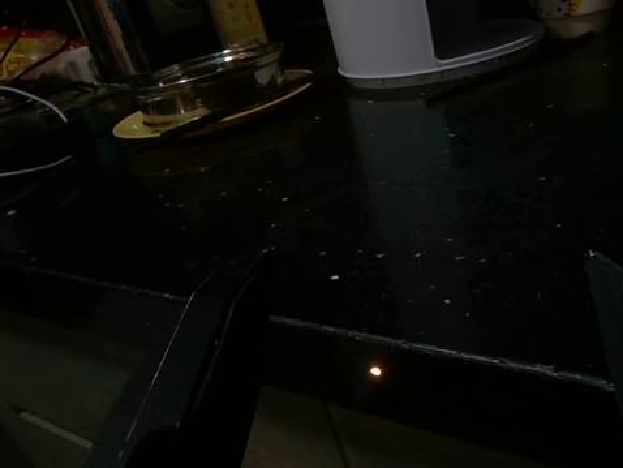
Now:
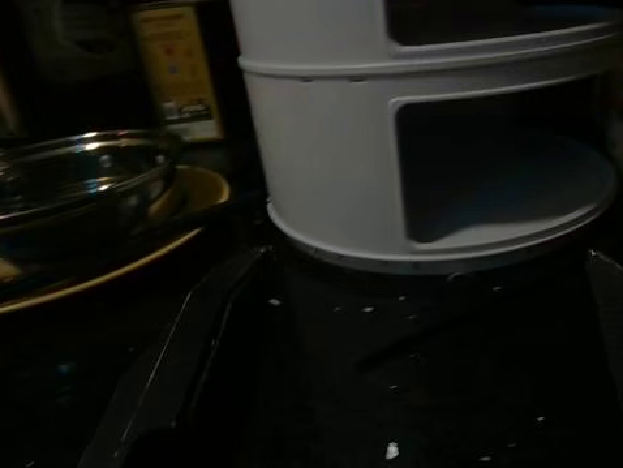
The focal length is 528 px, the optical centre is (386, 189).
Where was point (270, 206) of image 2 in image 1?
[339, 70]
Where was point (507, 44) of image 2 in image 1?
out of view
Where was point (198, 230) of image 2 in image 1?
[309, 83]
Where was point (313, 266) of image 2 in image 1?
[382, 90]
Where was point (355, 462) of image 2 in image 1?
[438, 119]
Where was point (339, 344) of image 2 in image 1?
[413, 103]
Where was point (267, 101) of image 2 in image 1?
out of view
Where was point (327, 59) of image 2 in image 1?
out of view
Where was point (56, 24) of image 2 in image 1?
out of view
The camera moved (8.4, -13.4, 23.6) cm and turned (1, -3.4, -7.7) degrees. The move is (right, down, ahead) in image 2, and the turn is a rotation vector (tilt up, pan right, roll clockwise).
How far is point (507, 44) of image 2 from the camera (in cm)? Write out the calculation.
In image 1: out of view, so can't triangulate
Estimated depth ≈ 24.1 cm
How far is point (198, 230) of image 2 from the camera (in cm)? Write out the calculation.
In image 1: (309, 83)
Lens distortion: small
Corrected for the turn = (309, 83) rotated by (-1, 3.4, 7.7) degrees = (355, 86)
Parallax in x = 355 - 198 = 157 px
Pixels from centre = 355 - 386 = -31 px
Depth = (focal length * move right - pixels from centre * move ahead) / parallax = (528 * 8.4 - (-31) * 23.6) / 157 = (4435.2 - (-731.6)) / 157 = 5166.8 / 157 = 32.9 cm
